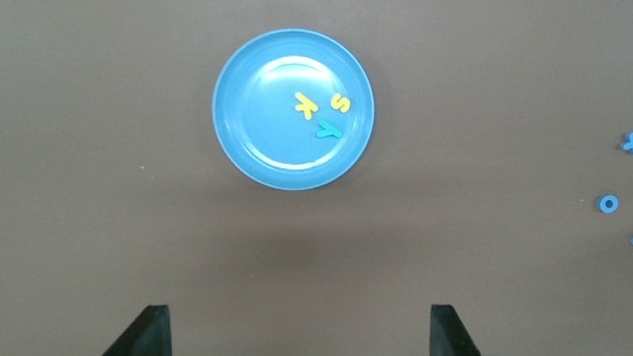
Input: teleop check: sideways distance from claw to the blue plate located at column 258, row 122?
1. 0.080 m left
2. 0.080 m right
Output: 1
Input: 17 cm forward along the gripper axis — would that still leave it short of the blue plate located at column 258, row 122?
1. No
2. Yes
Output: 2
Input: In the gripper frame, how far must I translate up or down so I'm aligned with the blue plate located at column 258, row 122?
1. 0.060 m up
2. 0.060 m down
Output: 1
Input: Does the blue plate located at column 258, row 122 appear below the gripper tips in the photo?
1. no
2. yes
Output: 1
